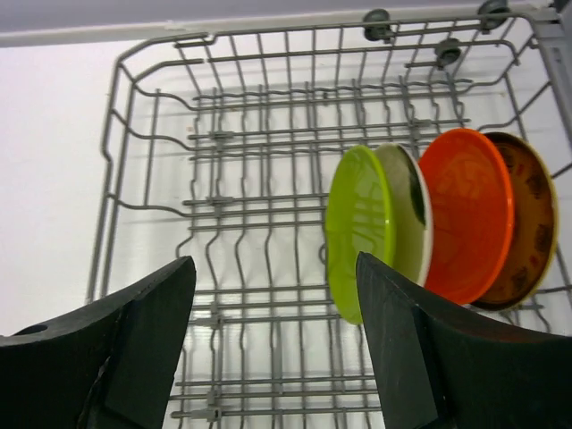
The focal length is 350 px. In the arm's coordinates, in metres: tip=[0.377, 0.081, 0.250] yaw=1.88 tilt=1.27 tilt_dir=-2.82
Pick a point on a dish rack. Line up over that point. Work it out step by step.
Dish rack: pixel (231, 127)
Going straight down, the gripper lands at: (299, 320)
Offset right in the picture ≈ -0.077 m
Offset up in the picture ≈ 0.228 m
Picture right, in the arm's axes = (cos(yaw), sin(yaw)) = (cos(1.88), sin(1.88)) = (-0.304, 0.953)
Picture up, in the arm's axes = (-sin(yaw), cos(yaw)) = (-0.953, -0.304)
Move = offset right × picture right + offset up × picture up = -0.077 × (-0.304, 0.953) + 0.228 × (-0.953, -0.304) = (-0.194, -0.143) m
New position = tip + move = (0.377, 0.081) + (-0.194, -0.143) = (0.183, -0.062) m
Distance to move = √((-0.194)² + (-0.143)²) = 0.241 m
Lined up before moving (within 0.02 m)? 0.241 ≥ 0.02, so no
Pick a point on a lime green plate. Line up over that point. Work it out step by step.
Lime green plate: pixel (360, 225)
Going straight down, the gripper lands at: (299, 320)
Offset right in the picture ≈ 0.057 m
Offset up in the picture ≈ 0.067 m
Picture right, in the arm's axes = (cos(yaw), sin(yaw)) = (cos(1.88), sin(1.88)) = (-0.304, 0.953)
Picture up, in the arm's axes = (-sin(yaw), cos(yaw)) = (-0.953, -0.304)
Move = offset right × picture right + offset up × picture up = 0.057 × (-0.304, 0.953) + 0.067 × (-0.953, -0.304) = (-0.081, 0.034) m
New position = tip + move = (0.377, 0.081) + (-0.081, 0.034) = (0.296, 0.115) m
Distance to move = √((-0.081)² + 0.034²) = 0.088 m
Lined up before moving (within 0.02 m)? 0.088 ≥ 0.02, so no
